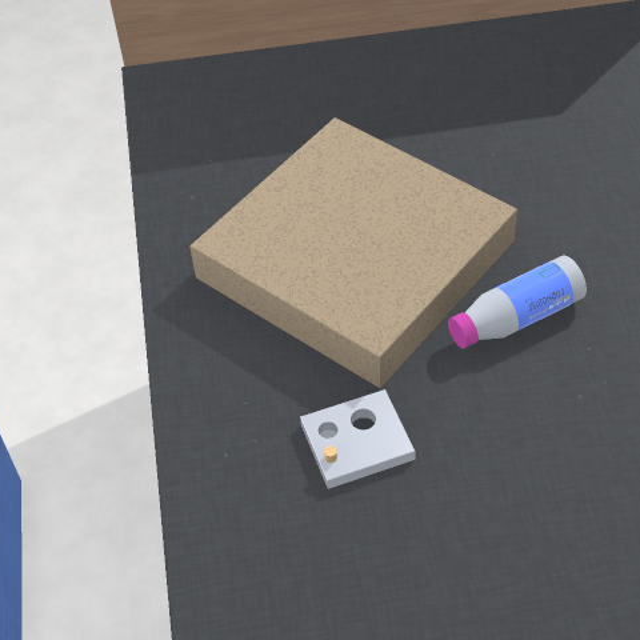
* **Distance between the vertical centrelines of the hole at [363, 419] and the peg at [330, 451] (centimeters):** 5 cm
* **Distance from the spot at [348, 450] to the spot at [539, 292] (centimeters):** 23 cm
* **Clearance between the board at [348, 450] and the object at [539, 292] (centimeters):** 8 cm
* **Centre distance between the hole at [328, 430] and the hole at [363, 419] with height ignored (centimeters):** 3 cm
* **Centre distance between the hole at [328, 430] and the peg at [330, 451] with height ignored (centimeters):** 3 cm
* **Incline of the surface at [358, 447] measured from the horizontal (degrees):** 0 degrees
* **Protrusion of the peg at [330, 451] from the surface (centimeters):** 1 cm
